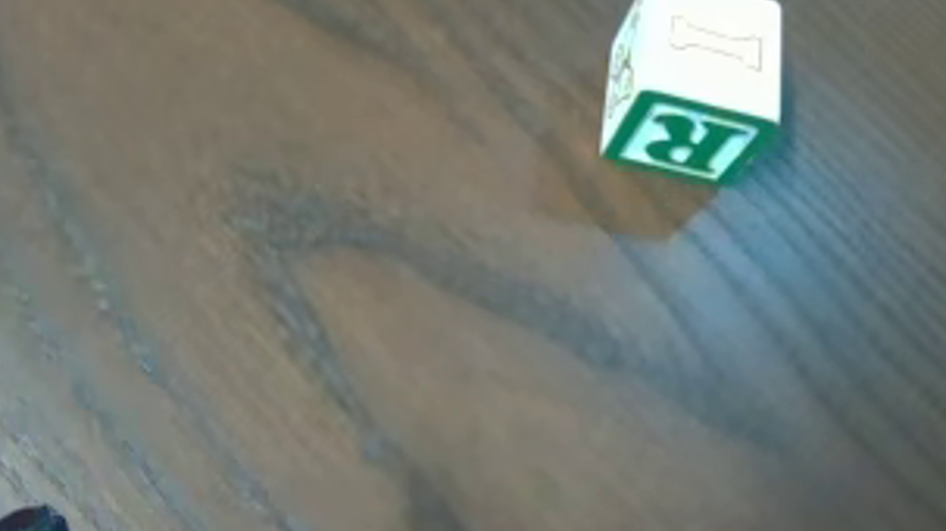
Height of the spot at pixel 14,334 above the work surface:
0 in
